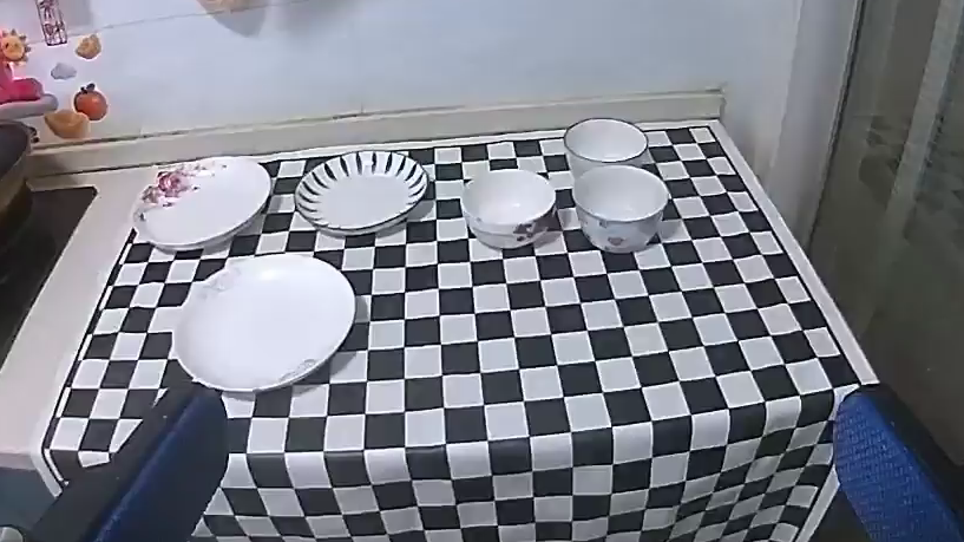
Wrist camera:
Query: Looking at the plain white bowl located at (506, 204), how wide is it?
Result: About 10.7 cm
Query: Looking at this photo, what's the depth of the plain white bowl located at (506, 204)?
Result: About 86.5 cm
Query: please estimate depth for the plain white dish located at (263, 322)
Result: About 73.2 cm
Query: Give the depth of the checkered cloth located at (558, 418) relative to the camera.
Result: About 62.9 cm
